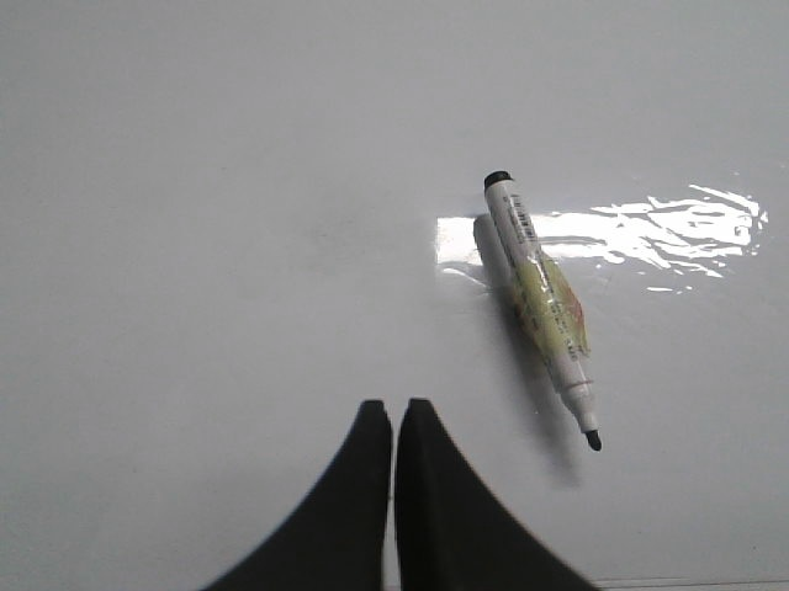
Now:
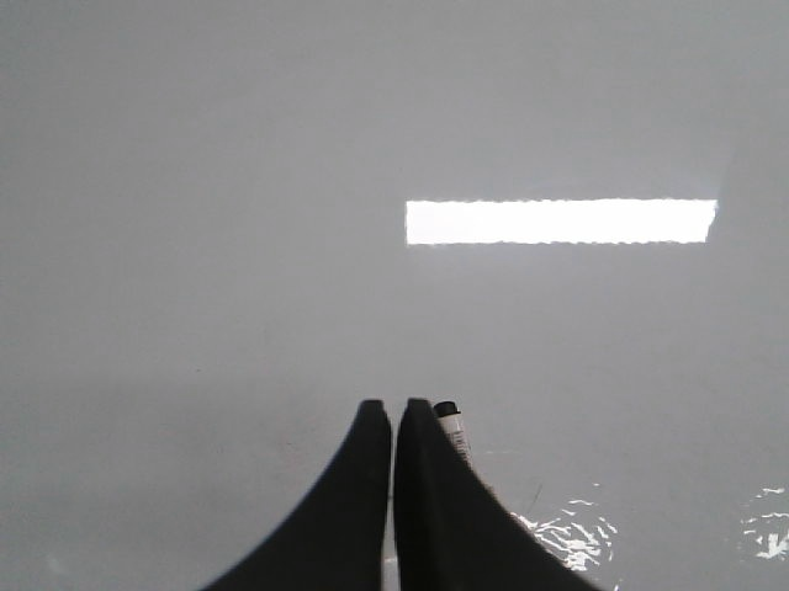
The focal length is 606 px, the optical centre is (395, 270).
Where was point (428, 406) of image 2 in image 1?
on the gripper
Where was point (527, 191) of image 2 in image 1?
out of view
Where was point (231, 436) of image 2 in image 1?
[262, 227]
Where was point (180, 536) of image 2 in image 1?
[209, 321]
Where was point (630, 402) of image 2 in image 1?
[706, 186]
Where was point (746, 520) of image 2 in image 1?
out of view
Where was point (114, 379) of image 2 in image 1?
[136, 176]
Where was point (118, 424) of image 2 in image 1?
[141, 217]
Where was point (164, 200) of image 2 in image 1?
[188, 17]
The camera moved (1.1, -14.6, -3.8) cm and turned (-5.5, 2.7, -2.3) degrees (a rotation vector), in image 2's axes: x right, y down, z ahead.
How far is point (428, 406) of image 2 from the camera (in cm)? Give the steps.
Match in image 1: it moves with the camera, so can't triangulate
Estimated depth ≈ 10.8 cm
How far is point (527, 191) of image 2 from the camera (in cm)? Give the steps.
Match in image 1: out of view, so can't triangulate
Estimated depth ≈ 40.0 cm
